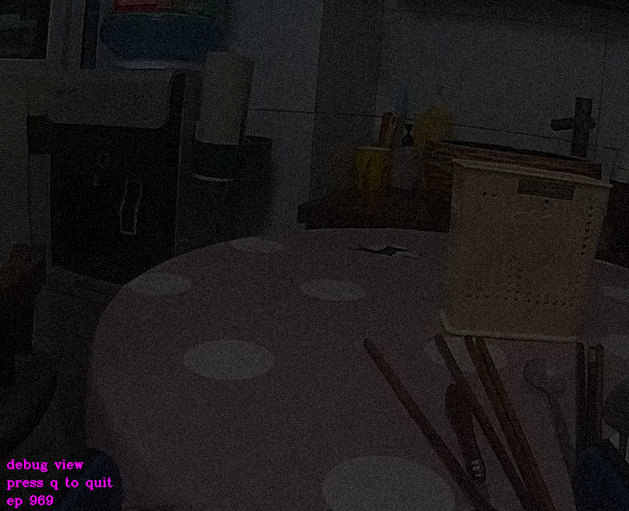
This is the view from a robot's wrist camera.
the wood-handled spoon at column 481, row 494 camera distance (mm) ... 266
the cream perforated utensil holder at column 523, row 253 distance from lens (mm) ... 470
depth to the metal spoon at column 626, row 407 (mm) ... 342
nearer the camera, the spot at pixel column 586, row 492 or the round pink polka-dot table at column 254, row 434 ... spot at pixel column 586, row 492
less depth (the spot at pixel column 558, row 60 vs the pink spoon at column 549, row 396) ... pink spoon at column 549, row 396
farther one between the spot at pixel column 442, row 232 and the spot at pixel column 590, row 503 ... spot at pixel column 442, row 232
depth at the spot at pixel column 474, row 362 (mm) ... 434
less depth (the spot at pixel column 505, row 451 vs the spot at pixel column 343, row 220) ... spot at pixel column 505, row 451
